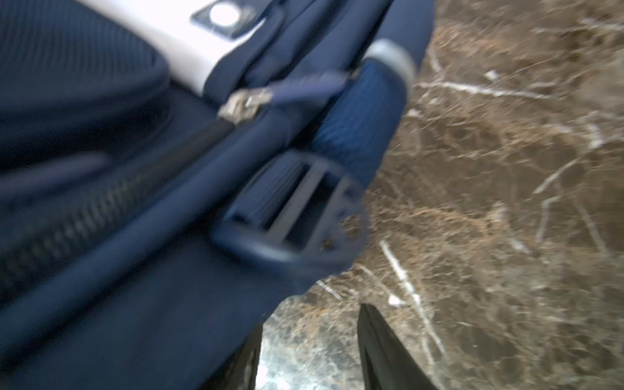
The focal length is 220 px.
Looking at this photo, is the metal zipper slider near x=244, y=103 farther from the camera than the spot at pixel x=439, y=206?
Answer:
No.
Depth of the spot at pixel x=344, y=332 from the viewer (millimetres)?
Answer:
From where the picture was taken, the spot at pixel x=344, y=332 is about 162 mm away.
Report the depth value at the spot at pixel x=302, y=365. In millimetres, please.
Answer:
The spot at pixel x=302, y=365 appears at a camera distance of 161 mm.
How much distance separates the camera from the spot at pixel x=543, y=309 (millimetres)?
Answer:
The camera's distance to the spot at pixel x=543, y=309 comes out to 157 mm.
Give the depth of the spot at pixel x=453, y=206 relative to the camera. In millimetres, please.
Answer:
Seen from the camera, the spot at pixel x=453, y=206 lies at a depth of 170 mm.
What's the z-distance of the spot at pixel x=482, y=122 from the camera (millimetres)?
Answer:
The depth of the spot at pixel x=482, y=122 is 177 mm.
